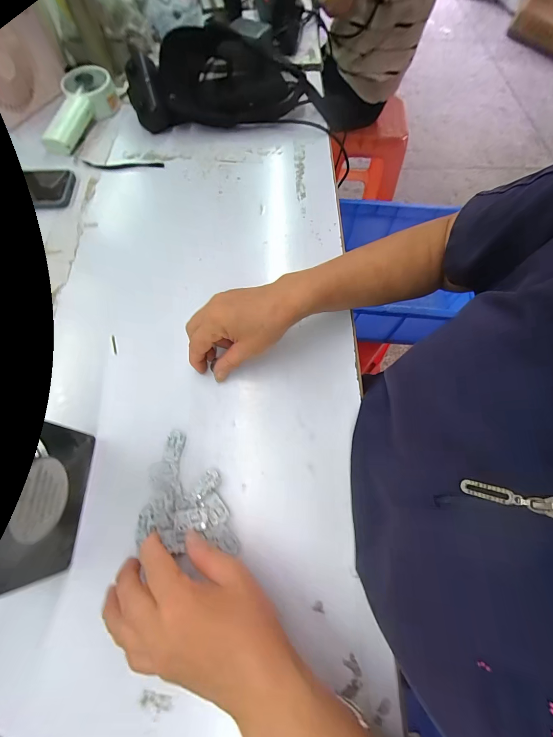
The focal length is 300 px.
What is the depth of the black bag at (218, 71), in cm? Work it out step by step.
Edges: (128, 96), (305, 75)
Physical span ≈ 29.8 cm
Span in the image = √((305 - 128)² + (96 - 75)²) = 178 px
Distance from the camera = focal length · physical span / span in the image = 300 · 29.8 / 178 = 50.2 cm
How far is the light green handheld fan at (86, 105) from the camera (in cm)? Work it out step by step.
Edges: (42, 139), (110, 75)
Physical span ≈ 15.3 cm
Span in the image = √((110 - 42)² + (139 - 75)²) = 93 px
Distance from the camera = focal length · physical span / span in the image = 300 · 15.3 / 93 = 49.4 cm
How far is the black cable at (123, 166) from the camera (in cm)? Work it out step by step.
Edges: (84, 164), (164, 166)
Physical span ≈ 12.6 cm
Span in the image = √((164 - 84)² + (166 - 164)²) = 80 px
Distance from the camera = focal length · physical span / span in the image = 300 · 12.6 / 80 = 47.2 cm
